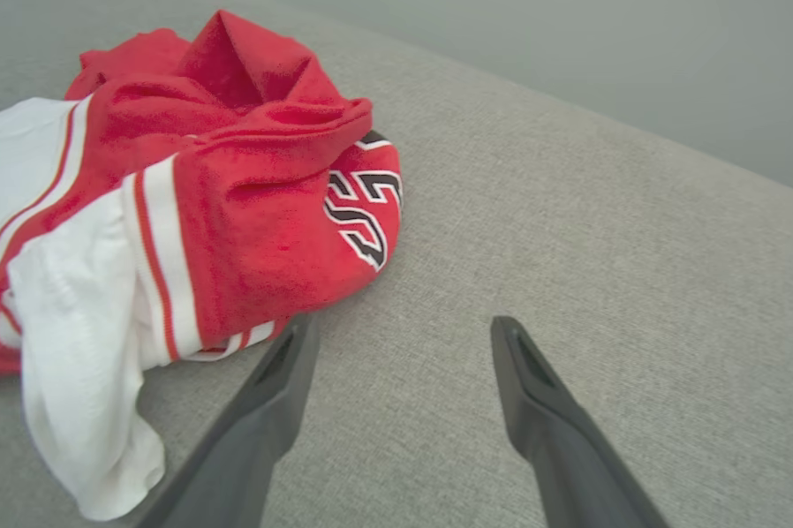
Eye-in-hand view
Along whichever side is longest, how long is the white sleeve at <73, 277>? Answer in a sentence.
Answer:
End to end, the white sleeve at <73, 277> spans about 105 millimeters.
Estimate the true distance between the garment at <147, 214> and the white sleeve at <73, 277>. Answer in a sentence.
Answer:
The distance separating the garment at <147, 214> and the white sleeve at <73, 277> is roughly 32 millimeters.
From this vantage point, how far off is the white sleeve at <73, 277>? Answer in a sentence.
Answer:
Relative to the camera, the white sleeve at <73, 277> sits at a depth of 143 millimeters.
